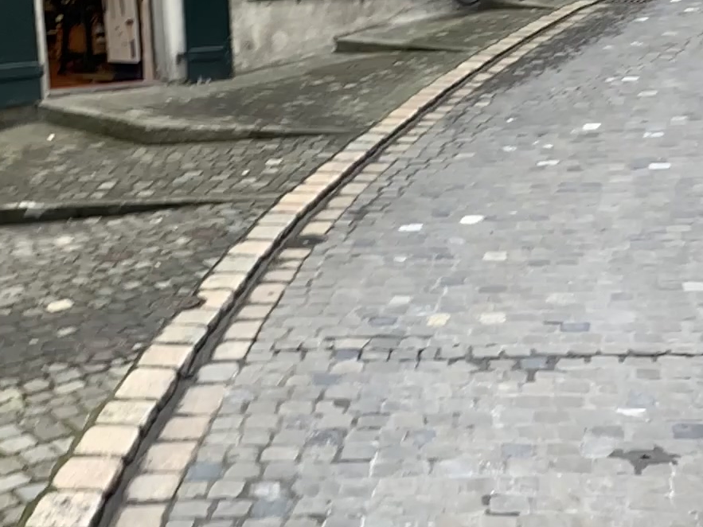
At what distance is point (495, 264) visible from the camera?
5.03 metres

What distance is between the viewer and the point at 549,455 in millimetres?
3420

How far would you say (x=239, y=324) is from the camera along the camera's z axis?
4.58 meters

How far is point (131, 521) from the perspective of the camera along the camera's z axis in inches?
125

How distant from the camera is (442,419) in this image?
3686 millimetres

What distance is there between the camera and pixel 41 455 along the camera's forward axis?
3.49 meters

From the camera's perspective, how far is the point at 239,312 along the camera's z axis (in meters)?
4.71

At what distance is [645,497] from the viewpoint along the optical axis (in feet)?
10.4
